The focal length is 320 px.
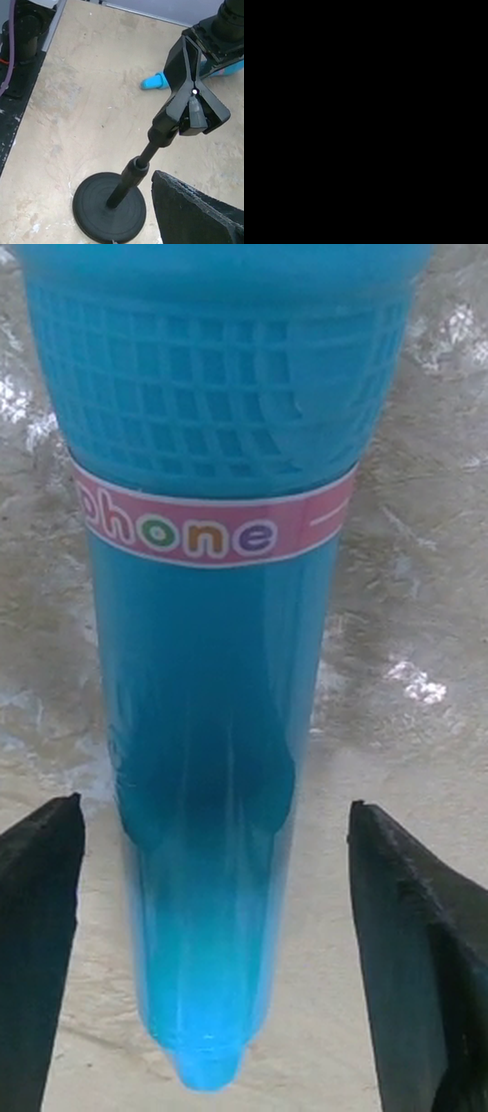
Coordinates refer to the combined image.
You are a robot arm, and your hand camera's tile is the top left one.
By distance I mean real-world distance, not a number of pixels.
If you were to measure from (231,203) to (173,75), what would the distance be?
1.114 feet

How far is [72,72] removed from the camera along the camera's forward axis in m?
0.604

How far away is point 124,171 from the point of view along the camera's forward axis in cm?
37.8

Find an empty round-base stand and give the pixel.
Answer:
[108,210]

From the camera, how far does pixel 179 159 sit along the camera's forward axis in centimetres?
55.7

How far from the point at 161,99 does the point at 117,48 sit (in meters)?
0.148

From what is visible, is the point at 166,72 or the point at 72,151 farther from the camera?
the point at 72,151

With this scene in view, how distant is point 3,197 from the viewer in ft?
1.417

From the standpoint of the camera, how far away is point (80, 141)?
522 millimetres

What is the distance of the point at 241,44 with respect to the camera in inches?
22.42

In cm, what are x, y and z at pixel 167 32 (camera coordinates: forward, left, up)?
(74.5, -9.7, 19.9)

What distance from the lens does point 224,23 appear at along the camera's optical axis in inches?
21.14

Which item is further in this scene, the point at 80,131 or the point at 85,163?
the point at 80,131

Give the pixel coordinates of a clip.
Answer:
(193, 101)

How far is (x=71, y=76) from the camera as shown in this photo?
59.7 cm

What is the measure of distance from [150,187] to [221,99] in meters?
0.263

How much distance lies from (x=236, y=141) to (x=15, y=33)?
432mm

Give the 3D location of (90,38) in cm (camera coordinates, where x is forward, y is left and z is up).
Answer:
(67.1, 6.8, 17.6)

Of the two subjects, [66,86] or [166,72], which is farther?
[66,86]
